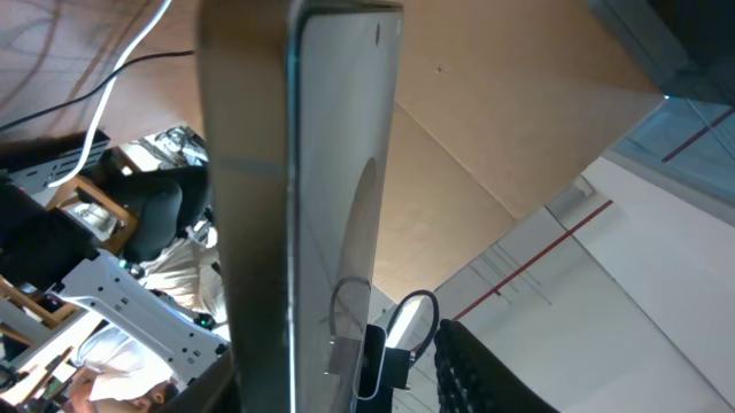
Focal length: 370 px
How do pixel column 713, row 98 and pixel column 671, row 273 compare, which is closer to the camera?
Pixel column 713, row 98.
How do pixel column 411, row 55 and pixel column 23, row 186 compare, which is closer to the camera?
Pixel column 23, row 186.
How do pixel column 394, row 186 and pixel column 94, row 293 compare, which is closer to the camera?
Pixel column 94, row 293.
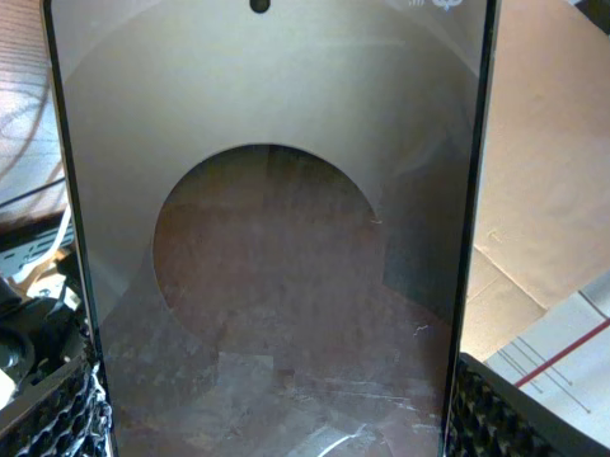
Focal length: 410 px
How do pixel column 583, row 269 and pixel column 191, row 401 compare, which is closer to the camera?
Pixel column 191, row 401.
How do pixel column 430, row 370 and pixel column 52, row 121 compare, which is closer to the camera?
Pixel column 430, row 370.
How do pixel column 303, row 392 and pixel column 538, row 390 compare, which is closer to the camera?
Pixel column 303, row 392.
